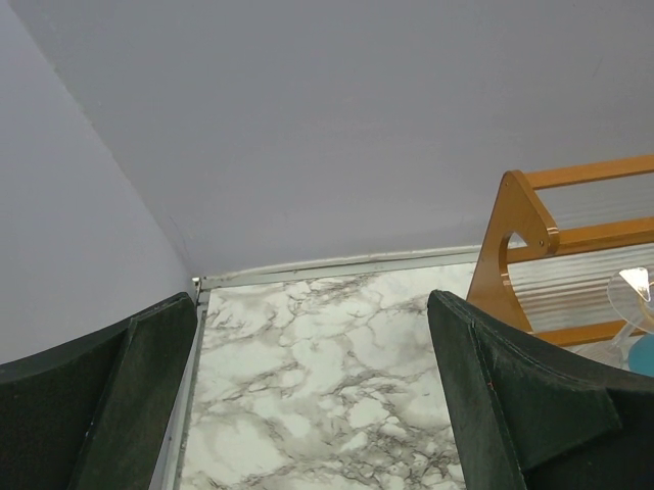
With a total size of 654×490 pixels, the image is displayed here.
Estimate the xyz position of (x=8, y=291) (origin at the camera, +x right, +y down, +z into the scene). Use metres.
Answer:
(-0.296, 0.038, 0.363)

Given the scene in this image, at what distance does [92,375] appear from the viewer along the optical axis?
0.277 feet

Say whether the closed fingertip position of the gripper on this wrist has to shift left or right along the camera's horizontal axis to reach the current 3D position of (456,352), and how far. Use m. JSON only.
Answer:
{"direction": "right", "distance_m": 0.045}

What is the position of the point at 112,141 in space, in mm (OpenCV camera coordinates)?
(-300, -150, 547)

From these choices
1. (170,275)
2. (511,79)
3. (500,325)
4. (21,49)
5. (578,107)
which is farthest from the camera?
(170,275)

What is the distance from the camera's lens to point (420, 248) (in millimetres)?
763

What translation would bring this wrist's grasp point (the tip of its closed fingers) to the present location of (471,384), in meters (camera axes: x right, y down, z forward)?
(0.045, 0.018, -0.042)

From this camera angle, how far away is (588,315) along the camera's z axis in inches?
25.15

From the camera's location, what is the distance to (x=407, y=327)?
662 mm

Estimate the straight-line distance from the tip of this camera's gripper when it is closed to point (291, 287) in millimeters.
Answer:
594

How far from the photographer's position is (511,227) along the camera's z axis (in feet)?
1.453

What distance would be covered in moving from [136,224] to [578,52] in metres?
0.647

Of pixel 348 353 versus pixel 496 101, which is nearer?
pixel 496 101

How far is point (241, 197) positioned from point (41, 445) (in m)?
0.595

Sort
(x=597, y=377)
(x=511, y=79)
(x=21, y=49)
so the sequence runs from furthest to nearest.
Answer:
(x=511, y=79) → (x=21, y=49) → (x=597, y=377)

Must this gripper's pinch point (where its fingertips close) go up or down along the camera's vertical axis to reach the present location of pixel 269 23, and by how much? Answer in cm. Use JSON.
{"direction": "up", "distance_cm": 27.5}

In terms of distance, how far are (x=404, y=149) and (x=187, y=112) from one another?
12.06 inches

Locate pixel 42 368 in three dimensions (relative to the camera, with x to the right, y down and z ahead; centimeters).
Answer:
(-5.7, 2.3, 7.8)

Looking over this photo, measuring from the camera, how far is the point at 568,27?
0.469 metres

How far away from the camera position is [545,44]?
1.584ft

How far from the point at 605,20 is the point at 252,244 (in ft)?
1.952

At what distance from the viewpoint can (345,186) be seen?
0.639m

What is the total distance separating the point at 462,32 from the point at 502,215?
0.222m

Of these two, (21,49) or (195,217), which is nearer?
(21,49)

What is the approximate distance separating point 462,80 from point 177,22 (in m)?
0.350

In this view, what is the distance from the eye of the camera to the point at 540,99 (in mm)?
539
